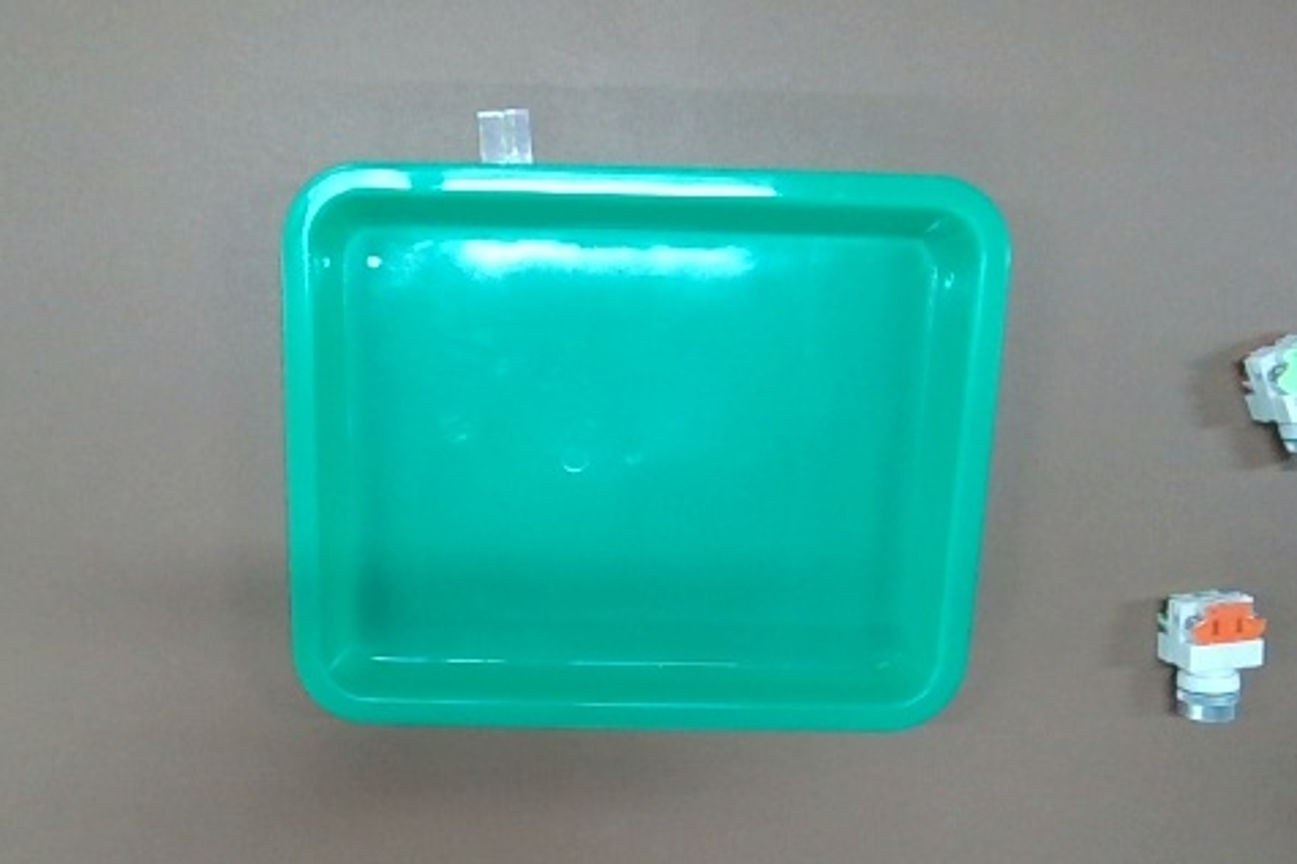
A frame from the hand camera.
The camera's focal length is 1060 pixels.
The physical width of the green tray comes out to 33 centimeters.
